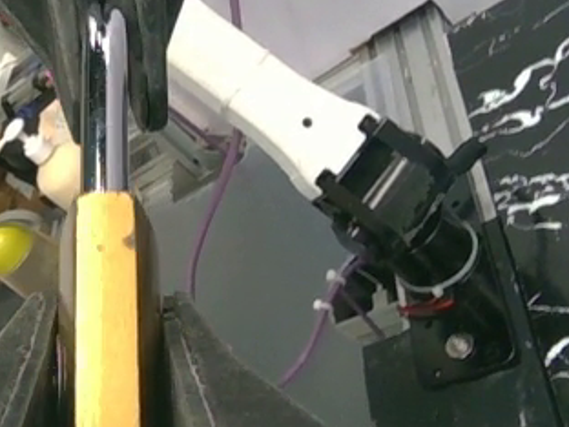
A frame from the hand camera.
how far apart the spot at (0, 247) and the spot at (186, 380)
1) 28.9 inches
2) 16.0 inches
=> 1
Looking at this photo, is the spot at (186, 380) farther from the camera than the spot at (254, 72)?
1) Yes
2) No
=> 2
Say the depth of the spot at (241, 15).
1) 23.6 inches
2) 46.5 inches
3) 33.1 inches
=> 3
